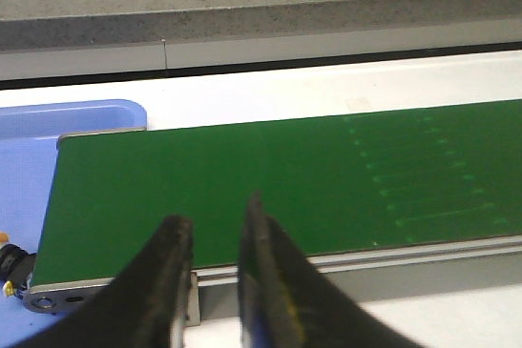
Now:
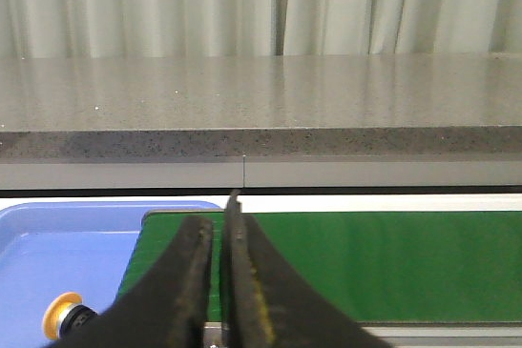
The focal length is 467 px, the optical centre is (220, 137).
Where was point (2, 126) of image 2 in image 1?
out of view
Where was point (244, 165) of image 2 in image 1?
[165, 49]
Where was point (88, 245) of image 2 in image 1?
[5, 157]
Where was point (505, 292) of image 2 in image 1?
[400, 208]
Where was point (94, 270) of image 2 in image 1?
[16, 187]
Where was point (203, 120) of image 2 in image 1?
out of view
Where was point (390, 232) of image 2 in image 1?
[305, 142]
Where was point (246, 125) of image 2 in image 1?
[163, 5]
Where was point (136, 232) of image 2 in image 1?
[56, 136]
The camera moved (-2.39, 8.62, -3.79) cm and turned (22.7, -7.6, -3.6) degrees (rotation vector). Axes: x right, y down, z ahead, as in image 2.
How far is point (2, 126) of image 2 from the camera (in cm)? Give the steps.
Same point in image 1: out of view, so can't triangulate
Estimated depth ≈ 63.7 cm
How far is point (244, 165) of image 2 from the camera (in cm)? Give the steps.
Same point in image 1: (165, 49)
Lens distortion: small
Without the rotation = (165, 49) rotated by (-22.7, 7.6, 3.6) degrees = (228, 235)
Parallax in y = 235 - 165 = 70 px
Pixels from centre = 235 - 137 = 98 px
Depth = (focal length × move down - pixels from centre × move ahead) / parallax = (467 × 8.62 - 98 × (-3.79)) / 70 = (4025.54 - (-371.42)) / 70 = 4396.96 / 70 = 62.8 cm
